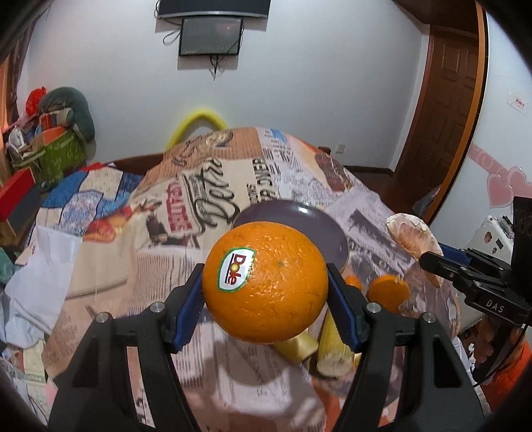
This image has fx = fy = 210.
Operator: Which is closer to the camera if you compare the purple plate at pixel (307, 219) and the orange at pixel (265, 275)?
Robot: The orange.
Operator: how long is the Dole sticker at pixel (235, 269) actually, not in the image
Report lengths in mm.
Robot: Approx. 20 mm.
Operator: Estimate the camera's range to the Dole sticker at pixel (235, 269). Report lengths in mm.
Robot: Approx. 82 mm.
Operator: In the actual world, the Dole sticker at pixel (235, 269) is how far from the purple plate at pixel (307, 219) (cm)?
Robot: Approx. 30.8 cm.
